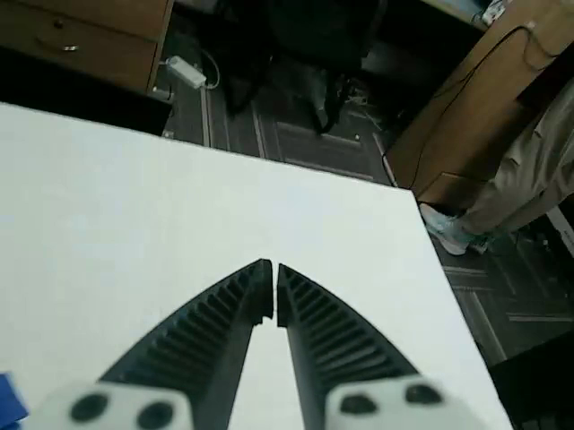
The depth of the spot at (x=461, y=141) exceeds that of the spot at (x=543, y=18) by 0.30 m.
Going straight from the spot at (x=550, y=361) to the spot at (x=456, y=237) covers 0.72 m.
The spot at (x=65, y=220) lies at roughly 0.37 m from the camera.
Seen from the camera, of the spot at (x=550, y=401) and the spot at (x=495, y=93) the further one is the spot at (x=495, y=93).
